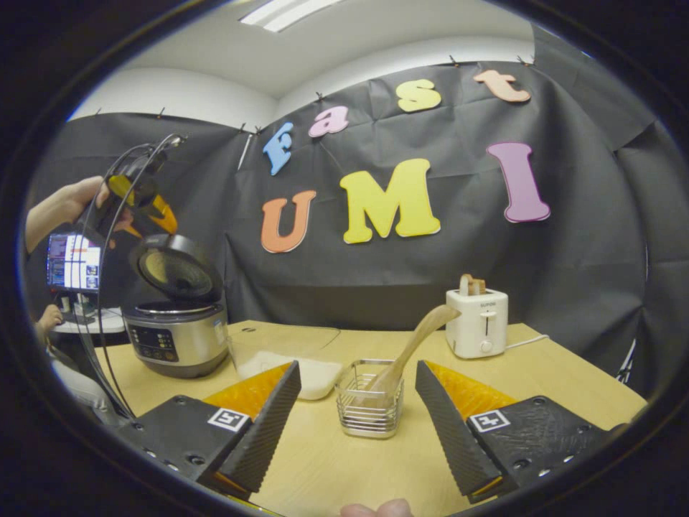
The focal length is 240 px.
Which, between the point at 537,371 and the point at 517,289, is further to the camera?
the point at 517,289

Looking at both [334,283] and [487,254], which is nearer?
[487,254]

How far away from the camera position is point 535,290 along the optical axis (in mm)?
555

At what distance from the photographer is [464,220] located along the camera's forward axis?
2.141ft

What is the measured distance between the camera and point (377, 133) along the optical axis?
0.86 m

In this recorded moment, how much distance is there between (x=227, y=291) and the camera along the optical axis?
1189 millimetres

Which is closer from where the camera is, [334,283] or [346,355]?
[346,355]

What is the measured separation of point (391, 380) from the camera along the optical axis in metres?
0.26

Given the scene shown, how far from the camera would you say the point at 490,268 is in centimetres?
62.1

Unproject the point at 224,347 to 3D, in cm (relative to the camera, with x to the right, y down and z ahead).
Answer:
(-27.7, 21.9, 45.0)

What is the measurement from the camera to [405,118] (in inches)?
31.58

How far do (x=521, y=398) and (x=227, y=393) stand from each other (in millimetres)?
406

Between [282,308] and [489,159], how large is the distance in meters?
1.05

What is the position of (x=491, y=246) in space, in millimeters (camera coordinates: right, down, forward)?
(443, -51, 615)

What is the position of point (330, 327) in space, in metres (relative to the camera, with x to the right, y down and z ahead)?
(-0.056, 0.304, 0.885)

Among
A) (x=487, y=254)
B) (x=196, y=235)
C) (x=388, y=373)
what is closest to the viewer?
(x=388, y=373)

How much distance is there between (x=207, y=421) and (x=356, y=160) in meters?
0.99

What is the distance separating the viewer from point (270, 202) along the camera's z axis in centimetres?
115.5

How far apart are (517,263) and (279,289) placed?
0.92m

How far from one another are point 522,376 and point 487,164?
0.70 m

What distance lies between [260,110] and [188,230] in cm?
166.3

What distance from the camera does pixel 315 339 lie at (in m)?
0.74

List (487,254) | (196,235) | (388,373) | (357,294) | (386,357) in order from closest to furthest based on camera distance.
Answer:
(388,373), (386,357), (487,254), (357,294), (196,235)
